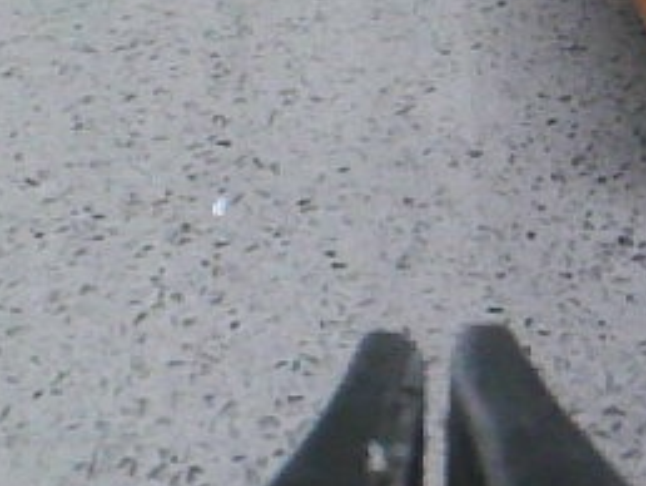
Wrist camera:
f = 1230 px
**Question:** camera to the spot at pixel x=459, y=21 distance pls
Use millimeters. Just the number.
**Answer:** 257

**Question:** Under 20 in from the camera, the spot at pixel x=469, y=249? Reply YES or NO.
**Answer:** YES

